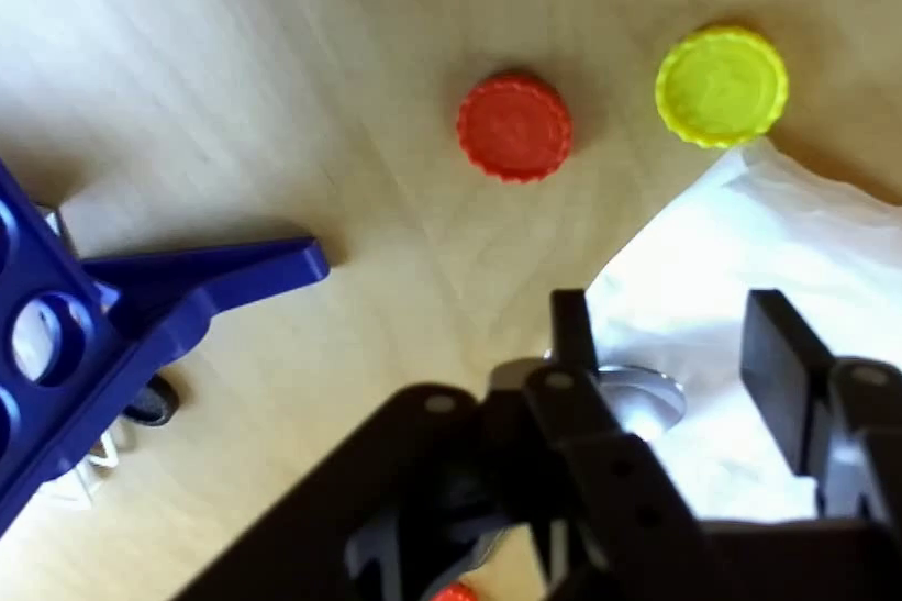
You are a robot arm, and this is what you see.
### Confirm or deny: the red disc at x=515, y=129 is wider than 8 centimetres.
no

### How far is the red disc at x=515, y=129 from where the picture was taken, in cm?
22.2

